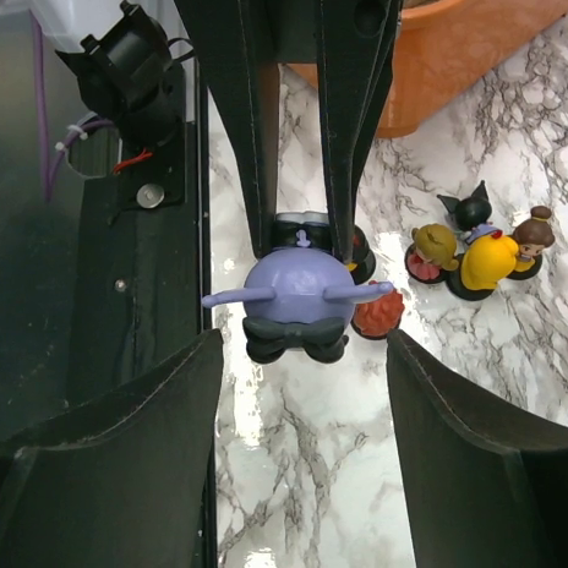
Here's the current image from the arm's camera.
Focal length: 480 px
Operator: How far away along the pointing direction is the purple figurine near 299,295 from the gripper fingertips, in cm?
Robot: I'd say 0.6 cm.
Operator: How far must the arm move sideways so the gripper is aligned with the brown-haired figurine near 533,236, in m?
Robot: Roughly 0.182 m to the right.
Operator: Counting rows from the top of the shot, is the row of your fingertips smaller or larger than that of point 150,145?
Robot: The row number is larger for the fingertips.
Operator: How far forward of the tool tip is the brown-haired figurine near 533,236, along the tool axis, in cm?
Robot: Around 19.9 cm to go.
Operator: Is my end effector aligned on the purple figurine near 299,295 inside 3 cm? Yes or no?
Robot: Yes
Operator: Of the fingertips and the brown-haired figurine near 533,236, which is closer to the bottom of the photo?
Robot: The fingertips are nearer the bottom of the photo than the brown-haired figurine near 533,236.
